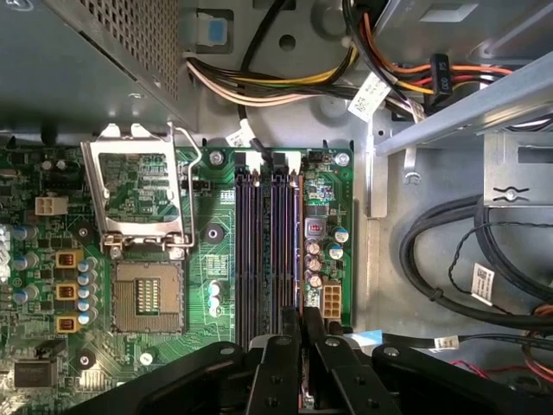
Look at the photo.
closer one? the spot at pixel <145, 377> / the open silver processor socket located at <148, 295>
spot at pixel <145, 377>
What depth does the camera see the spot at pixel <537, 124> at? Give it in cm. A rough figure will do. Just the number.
16
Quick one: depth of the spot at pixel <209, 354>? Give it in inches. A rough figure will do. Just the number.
4
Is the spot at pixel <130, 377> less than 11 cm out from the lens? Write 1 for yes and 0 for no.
0
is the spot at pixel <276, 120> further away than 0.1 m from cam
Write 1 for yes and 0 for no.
1
